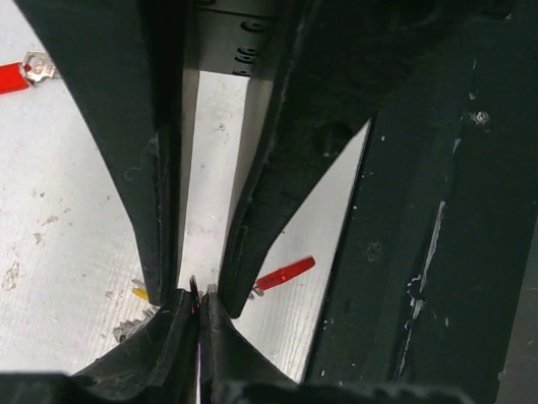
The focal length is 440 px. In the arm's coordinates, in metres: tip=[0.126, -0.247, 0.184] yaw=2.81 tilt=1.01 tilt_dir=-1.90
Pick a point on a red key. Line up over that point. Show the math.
Red key: pixel (3, 77)
Where the gripper would land: (208, 302)
Gap right in the picture ~ -0.161 m
Gap up in the picture ~ 0.169 m
Picture right, in the arm's axes = (cos(yaw), sin(yaw)) = (cos(2.81), sin(2.81)) = (-0.946, 0.326)
Picture up, in the arm's axes = (-sin(yaw), cos(yaw)) = (-0.326, -0.946)
Move = gap right * picture right + gap up * picture up = -0.161 * (-0.946, 0.326) + 0.169 * (-0.326, -0.946) = (0.097, -0.212) m
Target = tip + move = (0.126, -0.247) + (0.097, -0.212) = (0.223, -0.459) m
Length of the move = sqrt(0.097**2 + (-0.212)**2) = 0.233 m
Lined up before moving (within 0.02 m)? 0.233 >= 0.02, so no
